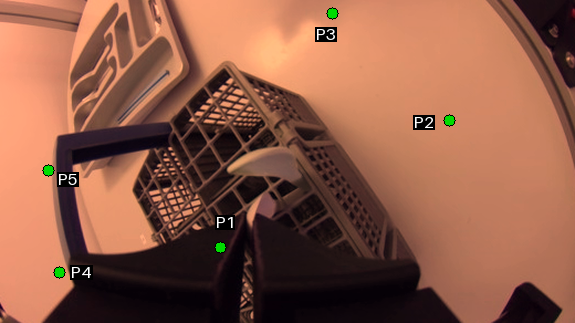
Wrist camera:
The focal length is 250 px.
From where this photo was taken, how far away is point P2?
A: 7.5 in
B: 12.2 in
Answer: A
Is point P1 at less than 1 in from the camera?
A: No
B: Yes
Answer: A
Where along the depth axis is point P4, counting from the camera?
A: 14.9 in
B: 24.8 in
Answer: A
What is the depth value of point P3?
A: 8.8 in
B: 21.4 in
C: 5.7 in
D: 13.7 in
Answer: A
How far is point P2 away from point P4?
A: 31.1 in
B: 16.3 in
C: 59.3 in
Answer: A
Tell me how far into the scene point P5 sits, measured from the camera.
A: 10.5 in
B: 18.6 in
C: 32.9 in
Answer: B
